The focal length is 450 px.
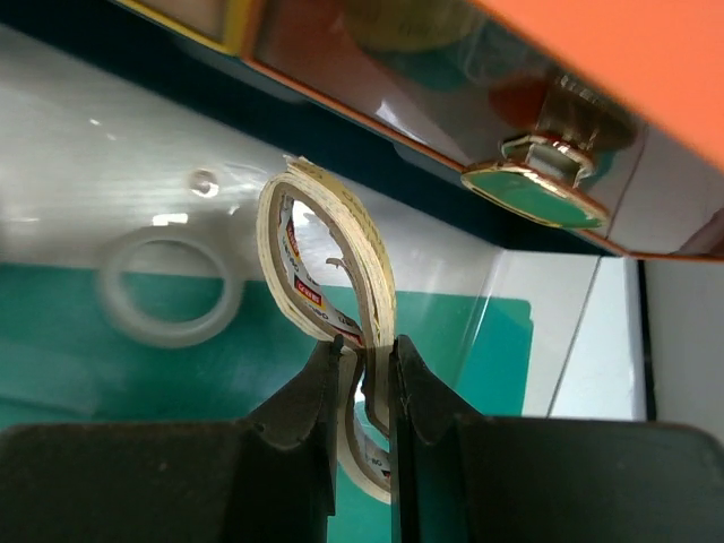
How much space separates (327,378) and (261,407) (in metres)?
0.019

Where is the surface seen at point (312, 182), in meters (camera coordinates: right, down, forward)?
(-0.017, -0.028, 0.136)

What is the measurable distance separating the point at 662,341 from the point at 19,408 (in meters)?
0.391

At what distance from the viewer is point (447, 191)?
9.44 inches

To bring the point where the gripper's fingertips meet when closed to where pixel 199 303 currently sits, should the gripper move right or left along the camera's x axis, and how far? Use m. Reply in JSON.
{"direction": "left", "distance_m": 0.074}

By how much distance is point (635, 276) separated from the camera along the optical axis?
29.6 cm

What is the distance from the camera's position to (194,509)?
0.030 metres

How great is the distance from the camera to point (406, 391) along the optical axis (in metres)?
0.094

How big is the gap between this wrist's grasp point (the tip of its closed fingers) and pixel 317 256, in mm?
79

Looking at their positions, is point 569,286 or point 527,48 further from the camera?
point 569,286

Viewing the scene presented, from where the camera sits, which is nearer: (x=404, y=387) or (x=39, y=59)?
(x=404, y=387)

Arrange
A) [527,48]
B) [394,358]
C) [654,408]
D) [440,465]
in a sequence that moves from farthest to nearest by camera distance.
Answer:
[654,408], [394,358], [527,48], [440,465]

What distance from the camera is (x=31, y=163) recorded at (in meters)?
0.176

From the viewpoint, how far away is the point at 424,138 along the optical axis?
0.134 meters

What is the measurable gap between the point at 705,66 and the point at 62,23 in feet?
0.711

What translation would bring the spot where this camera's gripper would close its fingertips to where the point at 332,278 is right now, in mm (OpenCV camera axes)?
(-16, -21, 72)

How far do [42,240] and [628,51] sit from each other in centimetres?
20.7

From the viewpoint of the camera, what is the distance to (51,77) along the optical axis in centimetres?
17.6

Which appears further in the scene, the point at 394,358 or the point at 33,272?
the point at 33,272

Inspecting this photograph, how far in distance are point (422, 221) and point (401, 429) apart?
0.174 meters

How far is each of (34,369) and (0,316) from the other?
2.5cm

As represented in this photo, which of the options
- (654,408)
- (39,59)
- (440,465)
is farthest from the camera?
(654,408)

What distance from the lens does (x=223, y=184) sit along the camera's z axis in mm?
201

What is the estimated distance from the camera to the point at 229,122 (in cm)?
20.0

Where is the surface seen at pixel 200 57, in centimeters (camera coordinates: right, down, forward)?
(-7.3, -9.5, 19.3)

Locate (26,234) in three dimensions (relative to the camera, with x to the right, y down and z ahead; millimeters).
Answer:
(-137, -16, 177)

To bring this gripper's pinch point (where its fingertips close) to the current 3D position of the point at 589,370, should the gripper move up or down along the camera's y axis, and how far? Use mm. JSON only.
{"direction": "down", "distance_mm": 39}
